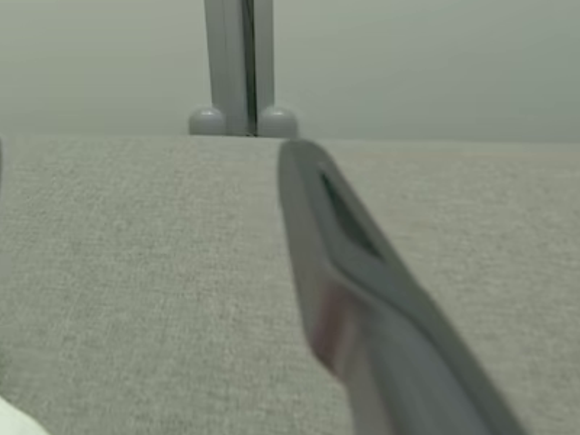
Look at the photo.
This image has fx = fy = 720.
(1) Distance of the spot at (572, 131) from the lens? Tell me briefly.
Solution: About 70.7 centimetres from the camera.
(2) Distance of the spot at (482, 408) from the lens? Tell me briefly.
Solution: About 7.4 centimetres from the camera.
(3) Distance of the spot at (345, 273) from the lens? Tell me briefly.
Solution: About 8.6 centimetres from the camera.
(4) Distance of the spot at (121, 125) from the lens? Tell me briefly.
Solution: About 73.5 centimetres from the camera.
(5) Distance of the spot at (152, 366) from the lens? Tell me briefly.
Solution: About 26.2 centimetres from the camera.
(6) Distance of the spot at (554, 337) from the lens? Tell me briefly.
Solution: About 28.4 centimetres from the camera.
